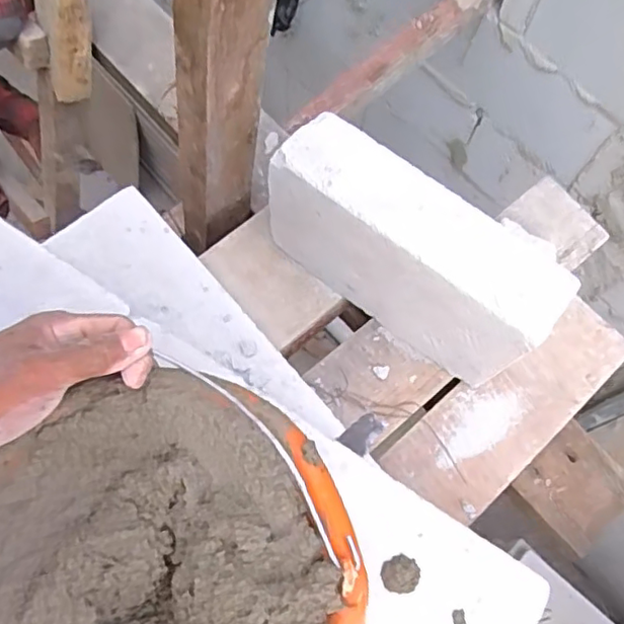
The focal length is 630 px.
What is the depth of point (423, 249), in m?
0.601
